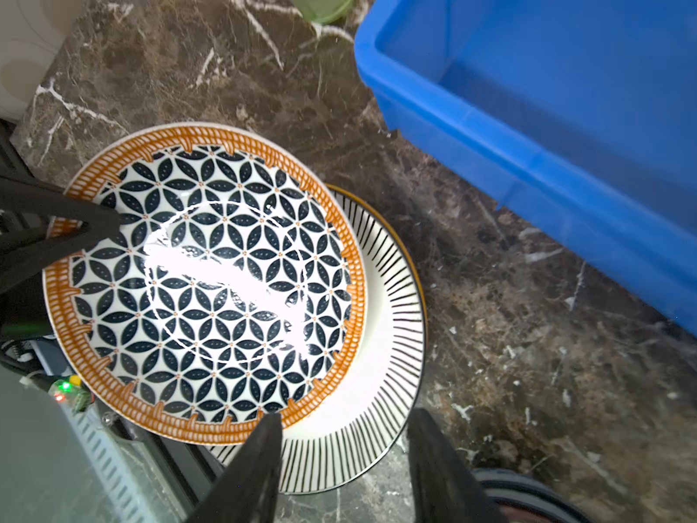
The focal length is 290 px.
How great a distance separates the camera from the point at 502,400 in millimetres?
207

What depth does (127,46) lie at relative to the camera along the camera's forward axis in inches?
13.39

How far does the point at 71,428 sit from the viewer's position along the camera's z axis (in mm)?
321

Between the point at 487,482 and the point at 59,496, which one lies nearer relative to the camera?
the point at 487,482

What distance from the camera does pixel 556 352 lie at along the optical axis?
200 millimetres

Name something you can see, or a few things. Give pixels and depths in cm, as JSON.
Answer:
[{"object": "blue plastic bin", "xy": [583, 135], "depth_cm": 19.8}, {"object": "striped plate", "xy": [384, 385], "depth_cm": 20.2}, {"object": "black-white geometric plate", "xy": [218, 280], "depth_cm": 20.9}]

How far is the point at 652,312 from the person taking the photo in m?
0.186

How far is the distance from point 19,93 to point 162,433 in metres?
0.527

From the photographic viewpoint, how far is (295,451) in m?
0.215

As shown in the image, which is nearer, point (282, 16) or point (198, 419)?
point (198, 419)

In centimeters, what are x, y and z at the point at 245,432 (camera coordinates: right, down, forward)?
(-7.3, 11.3, 20.7)

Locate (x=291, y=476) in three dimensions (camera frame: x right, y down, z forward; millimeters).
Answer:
(-39, 138, 201)

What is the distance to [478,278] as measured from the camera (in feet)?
0.710

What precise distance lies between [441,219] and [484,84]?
0.099 metres

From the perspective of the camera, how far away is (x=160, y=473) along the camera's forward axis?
0.927ft

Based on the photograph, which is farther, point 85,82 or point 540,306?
point 85,82

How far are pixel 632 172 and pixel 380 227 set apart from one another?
0.541ft

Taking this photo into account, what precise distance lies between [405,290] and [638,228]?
0.111m
